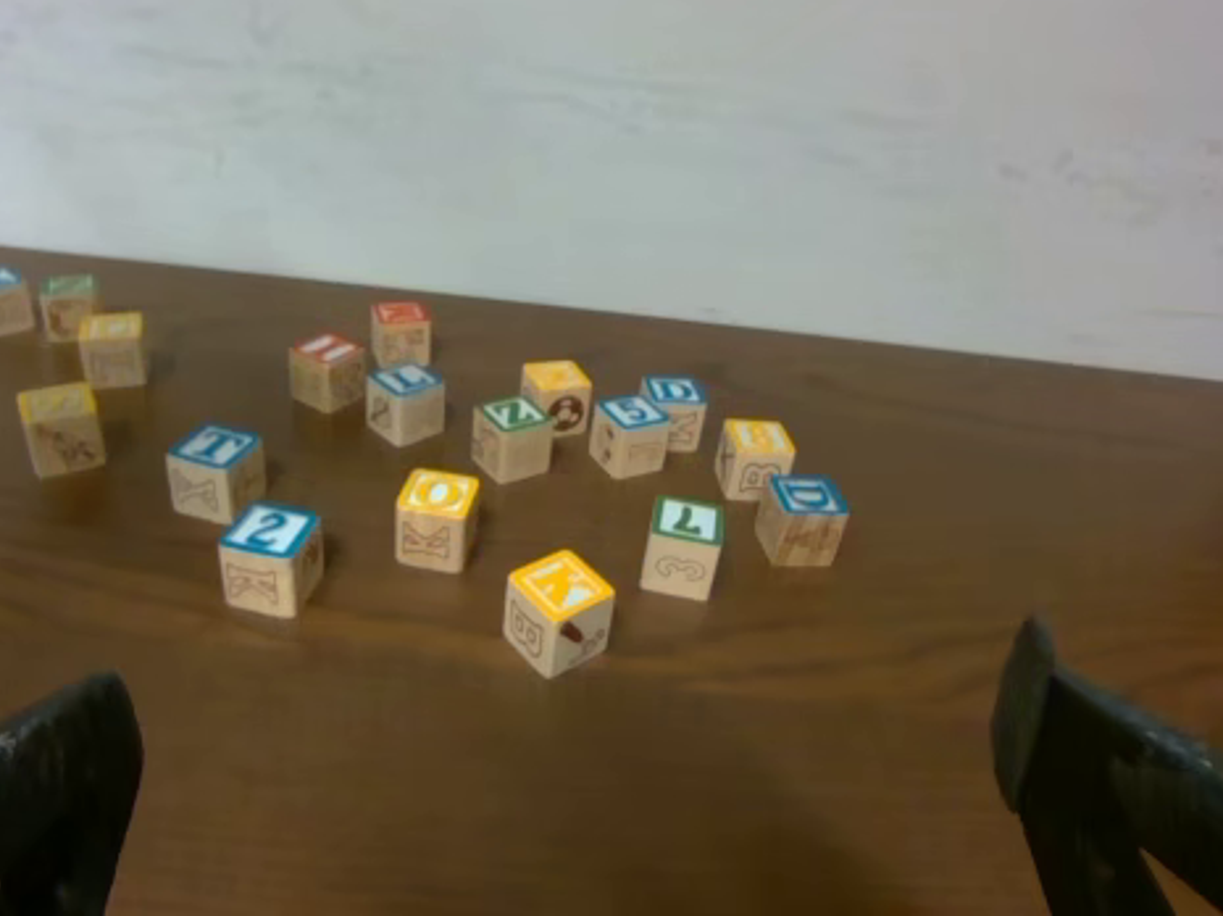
Prompt: In the camera image, which way does the gripper travel when it goes straight from the block at (558, 598) over to the big red-framed cube at (324, 361): left or right?
[A] left
[B] right
Response: A

Prompt: To place a cup beside the block at (558, 598) on the side away from the big red-framed cube at (324, 361), should it go right or left of the block at (558, 598) in the image?
[A] left
[B] right
Response: B

Prompt: In a y-up frame laid over the photo, is the y component of the offset vector from the block at (558, 598) toward the big red-framed cube at (324, 361) negative or positive?
[A] positive
[B] negative
Response: A

